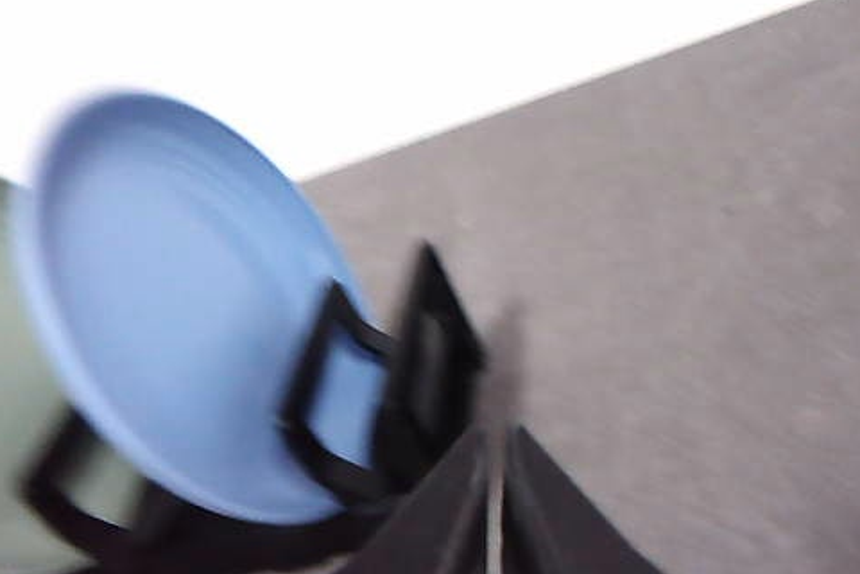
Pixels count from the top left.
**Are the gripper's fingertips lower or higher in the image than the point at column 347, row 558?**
higher

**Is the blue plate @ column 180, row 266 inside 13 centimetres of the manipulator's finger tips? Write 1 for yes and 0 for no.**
0

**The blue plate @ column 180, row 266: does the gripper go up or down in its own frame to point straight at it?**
down

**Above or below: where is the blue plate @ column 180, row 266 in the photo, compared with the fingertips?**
above

